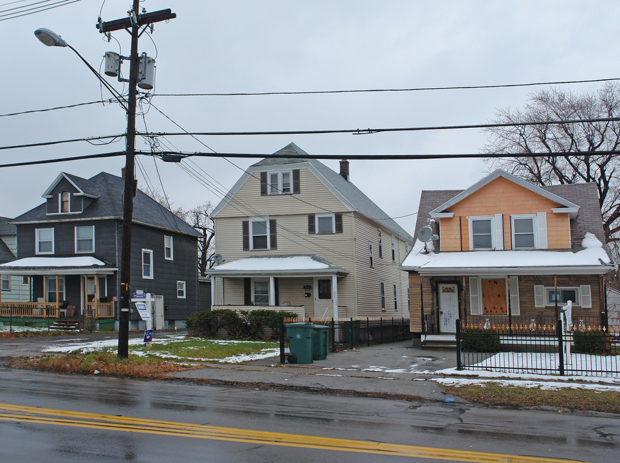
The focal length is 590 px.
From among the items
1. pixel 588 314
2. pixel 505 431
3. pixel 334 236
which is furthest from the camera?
pixel 334 236

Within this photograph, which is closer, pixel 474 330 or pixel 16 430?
pixel 16 430

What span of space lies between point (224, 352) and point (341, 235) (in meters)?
12.6

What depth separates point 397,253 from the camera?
40500 millimetres

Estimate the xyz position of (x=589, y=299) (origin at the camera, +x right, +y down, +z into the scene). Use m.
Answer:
(10.76, 2.61, 22.69)

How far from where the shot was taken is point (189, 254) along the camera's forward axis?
39938mm

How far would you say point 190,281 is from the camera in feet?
131

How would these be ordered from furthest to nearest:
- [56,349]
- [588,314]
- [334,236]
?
[334,236]
[588,314]
[56,349]

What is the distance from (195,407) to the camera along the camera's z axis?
32.8ft

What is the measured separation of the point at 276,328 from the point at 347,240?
7359 millimetres

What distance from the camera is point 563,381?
1377 centimetres

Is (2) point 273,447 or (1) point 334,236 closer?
(2) point 273,447

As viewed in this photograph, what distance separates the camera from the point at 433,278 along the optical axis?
24438 millimetres

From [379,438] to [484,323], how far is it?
53.2ft

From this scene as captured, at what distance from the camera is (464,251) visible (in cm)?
2467

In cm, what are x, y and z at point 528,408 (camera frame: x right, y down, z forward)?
(407, 329, 1099)

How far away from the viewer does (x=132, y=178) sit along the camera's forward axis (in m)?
16.2

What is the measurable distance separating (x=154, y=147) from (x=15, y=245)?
30.0 meters

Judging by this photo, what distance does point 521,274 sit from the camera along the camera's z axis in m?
22.2

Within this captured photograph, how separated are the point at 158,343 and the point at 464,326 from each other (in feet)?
36.9

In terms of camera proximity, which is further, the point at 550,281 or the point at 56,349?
the point at 550,281

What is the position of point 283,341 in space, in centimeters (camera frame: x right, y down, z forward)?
(-77, 323, 1736)

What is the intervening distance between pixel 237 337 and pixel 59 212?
15222 millimetres
